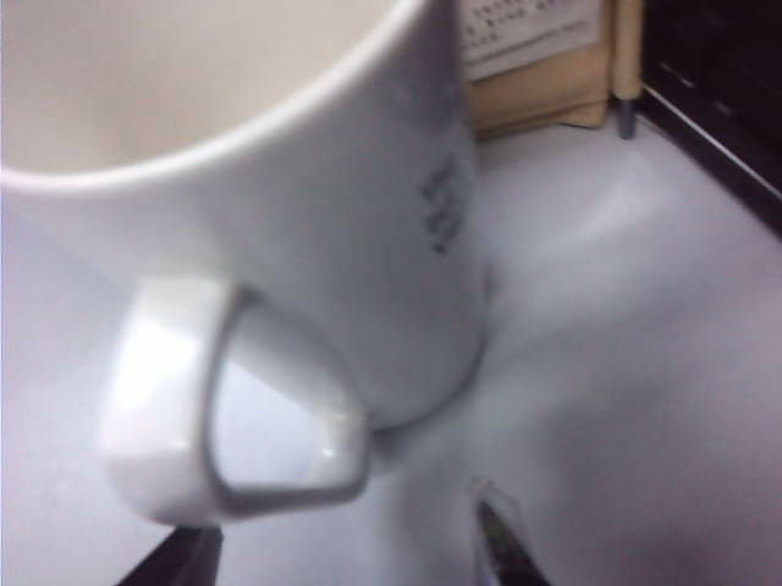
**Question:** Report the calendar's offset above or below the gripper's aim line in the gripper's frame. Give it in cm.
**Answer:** up by 5.8

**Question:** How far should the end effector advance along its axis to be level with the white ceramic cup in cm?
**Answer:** 0.8

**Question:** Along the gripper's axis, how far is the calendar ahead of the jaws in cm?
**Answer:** 13.8

